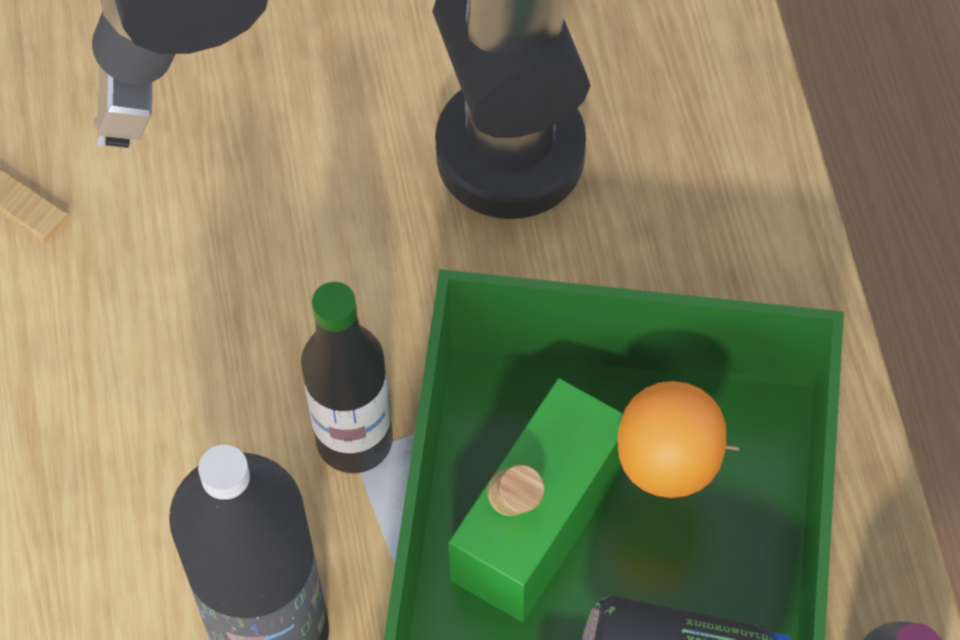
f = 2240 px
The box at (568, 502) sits 1.6 meters from the camera.
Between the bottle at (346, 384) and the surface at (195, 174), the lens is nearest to the bottle at (346, 384).
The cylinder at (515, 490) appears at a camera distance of 1.6 meters.
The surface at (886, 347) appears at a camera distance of 2.7 meters.
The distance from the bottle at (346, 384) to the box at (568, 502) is 0.2 meters.
